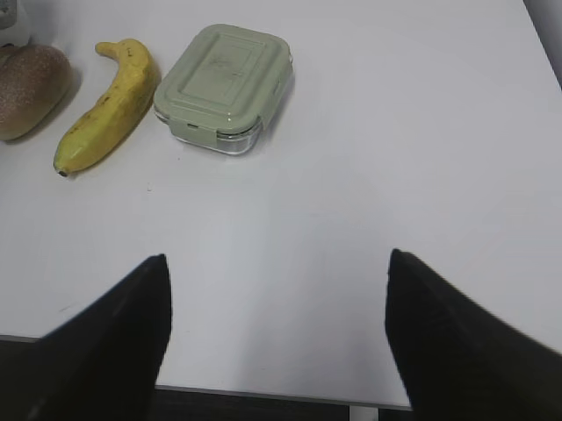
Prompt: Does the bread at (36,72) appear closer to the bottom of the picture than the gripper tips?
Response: No.

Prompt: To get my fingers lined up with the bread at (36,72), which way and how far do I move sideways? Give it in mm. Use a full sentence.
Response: The lateral shift required before the jaws line up with the bread at (36,72) is 221 millimeters to the left.

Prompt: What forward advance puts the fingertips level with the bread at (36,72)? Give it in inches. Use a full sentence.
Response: The approach depth from the fingertips to the bread at (36,72) is about 12.8 inches.

